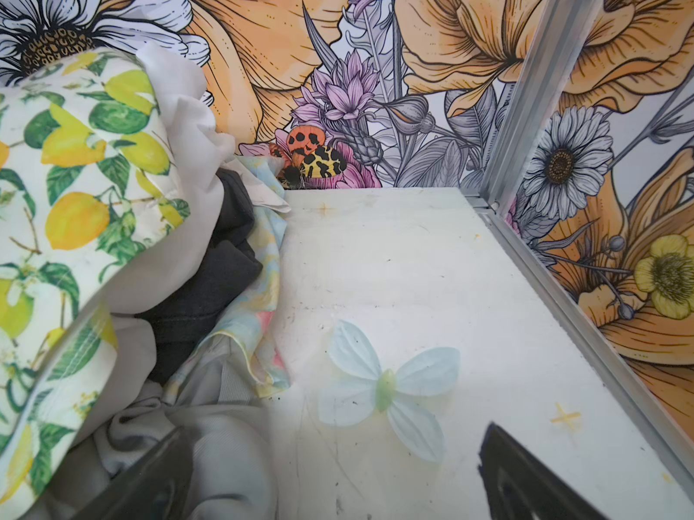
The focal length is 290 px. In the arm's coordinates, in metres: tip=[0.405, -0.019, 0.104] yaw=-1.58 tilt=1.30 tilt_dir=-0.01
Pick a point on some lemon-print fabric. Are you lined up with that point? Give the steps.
Lemon-print fabric: at (56, 193)
Going straight down, the gripper lands at: (332, 513)
Error right in the image ≈ -0.111 m
Error up in the image ≈ 0.072 m
Image right, in the arm's axes = (cos(yaw), sin(yaw)) = (cos(-1.58), sin(-1.58)) = (-0.009, -1.000)
Image up, in the arm's axes = (-sin(yaw), cos(yaw)) = (1.000, -0.009)
Move = error right × image right + error up × image up = -0.111 × (-0.009, -1.000) + 0.072 × (1.000, -0.009) = (0.073, 0.110) m
Goal = tip + move = (0.405, -0.019) + (0.073, 0.110) = (0.478, 0.091) m
Distance to move = √(0.073² + 0.110²) = 0.132 m
Lined up (within 0.02 m)? 0.132 ≥ 0.02, so no
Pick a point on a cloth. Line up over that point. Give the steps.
Cloth: at (184, 318)
Going straight down, the gripper lands at: (332, 513)
Error right in the image ≈ -0.097 m
Error up in the image ≈ 0.088 m
Image right, in the arm's axes = (cos(yaw), sin(yaw)) = (cos(-1.58), sin(-1.58)) = (-0.009, -1.000)
Image up, in the arm's axes = (-sin(yaw), cos(yaw)) = (1.000, -0.009)
Move = error right × image right + error up × image up = -0.097 × (-0.009, -1.000) + 0.088 × (1.000, -0.009) = (0.089, 0.096) m
Goal = tip + move = (0.405, -0.019) + (0.089, 0.096) = (0.494, 0.077) m
Distance to move = √(0.089² + 0.096²) = 0.131 m
Lined up to begin with (within 0.02 m)? 0.131 ≥ 0.02, so no
